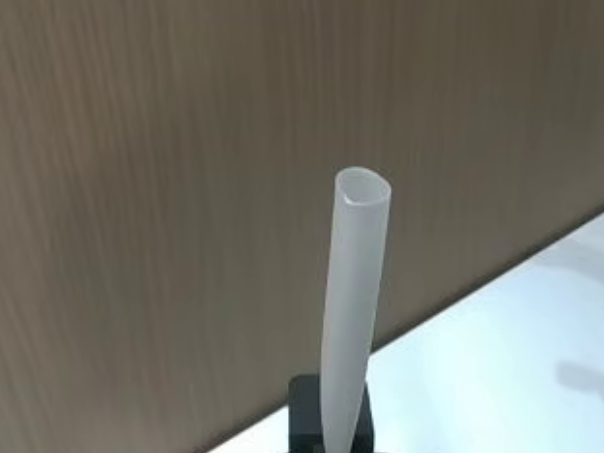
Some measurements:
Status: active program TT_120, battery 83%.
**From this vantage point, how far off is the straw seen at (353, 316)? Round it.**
16 cm

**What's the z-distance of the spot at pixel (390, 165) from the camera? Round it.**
47 cm

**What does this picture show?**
A whitish, hollow tube stands at a slight slant in front of a dark block, with a brown wood-grain panel and a bright white surface behind it.

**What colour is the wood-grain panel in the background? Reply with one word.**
Brown

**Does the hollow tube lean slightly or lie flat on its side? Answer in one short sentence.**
It stands up with a slight lean.

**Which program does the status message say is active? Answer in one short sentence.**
The active program is TT_120.

